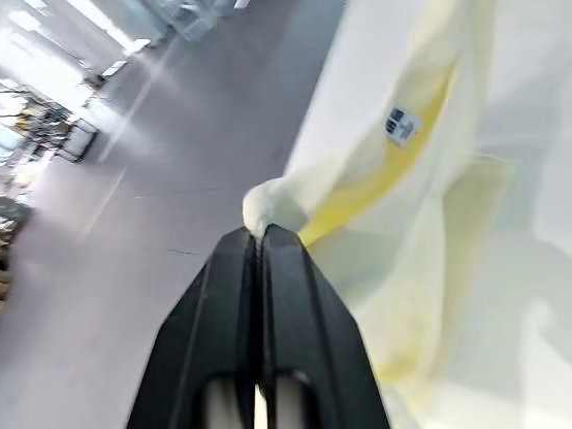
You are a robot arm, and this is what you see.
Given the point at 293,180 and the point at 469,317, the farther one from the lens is the point at 469,317.
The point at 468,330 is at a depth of two hundred eighty-six millimetres.
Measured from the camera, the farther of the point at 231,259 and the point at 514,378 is the point at 514,378.
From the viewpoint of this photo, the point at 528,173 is three hundred twenty-one millimetres away.
